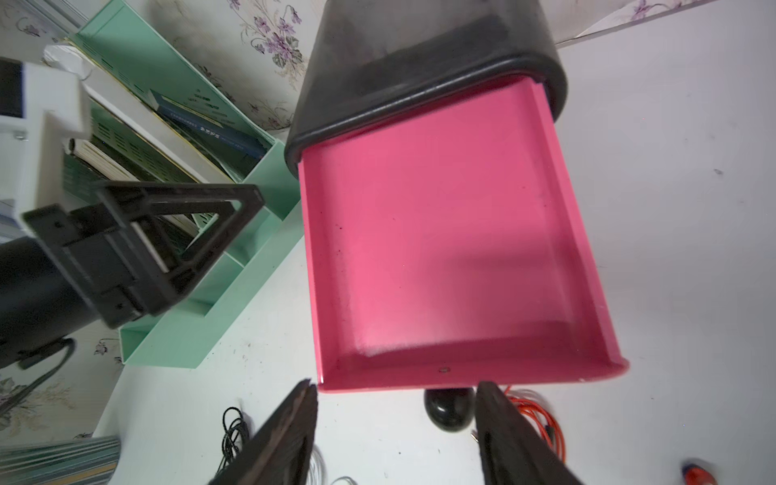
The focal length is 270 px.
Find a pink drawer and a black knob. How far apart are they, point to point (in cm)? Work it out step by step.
Pink drawer: at (440, 235), depth: about 19.2 cm
Black knob: at (446, 413), depth: about 15.1 cm
Gap across the image: about 9.3 cm
Depth gap = 19.2 - 15.1 = 4.1 cm
Straight-line distance = sqrt(gap across the image^2 + depth gap^2) = sqrt(9.3^2 + 4.1^2) = 10.2 cm
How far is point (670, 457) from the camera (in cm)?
18.4
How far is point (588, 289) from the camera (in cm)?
13.6
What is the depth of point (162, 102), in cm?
40.7
